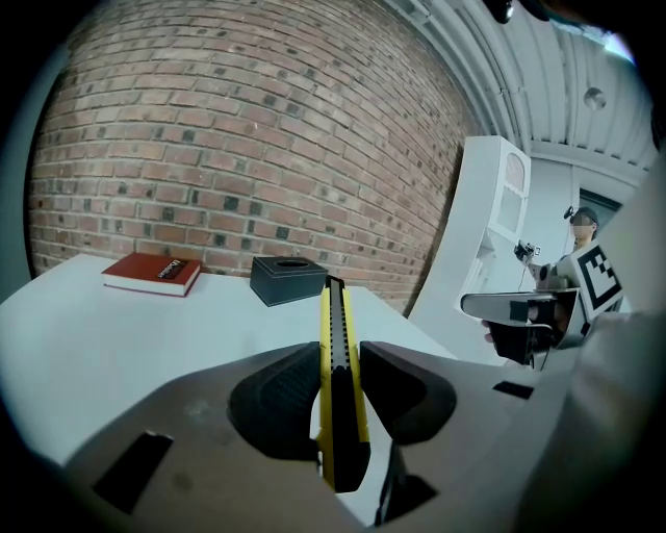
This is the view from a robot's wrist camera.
The point at (311, 292) has a depth from the camera of 483 millimeters.
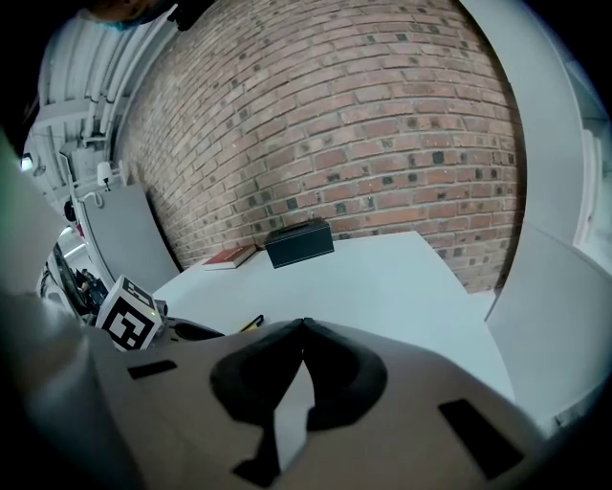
The point at (339, 215) has a depth from the camera of 501 millimeters.
